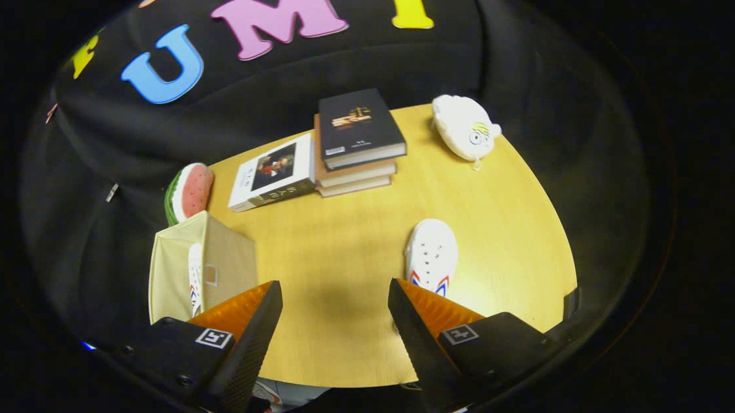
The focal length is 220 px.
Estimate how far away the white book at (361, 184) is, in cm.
50.6
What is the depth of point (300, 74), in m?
0.58
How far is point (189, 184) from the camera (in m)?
0.56
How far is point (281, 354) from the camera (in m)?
0.32
